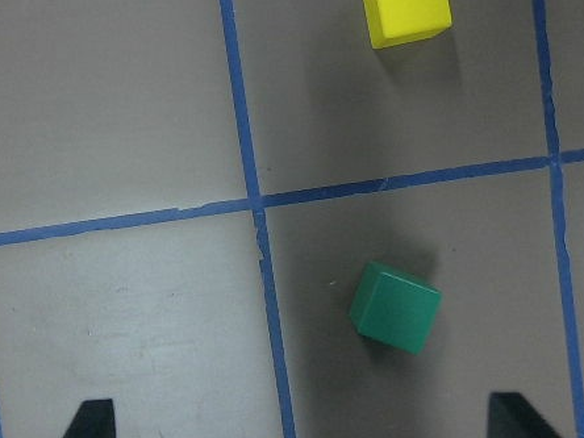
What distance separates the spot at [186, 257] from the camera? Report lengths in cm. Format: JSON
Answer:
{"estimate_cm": 49.1}
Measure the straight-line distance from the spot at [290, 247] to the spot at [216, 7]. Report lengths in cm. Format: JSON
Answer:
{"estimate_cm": 20.0}
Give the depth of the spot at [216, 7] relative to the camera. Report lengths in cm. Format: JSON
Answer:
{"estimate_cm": 46.9}
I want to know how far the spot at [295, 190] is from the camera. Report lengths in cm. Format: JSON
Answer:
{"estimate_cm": 49.0}
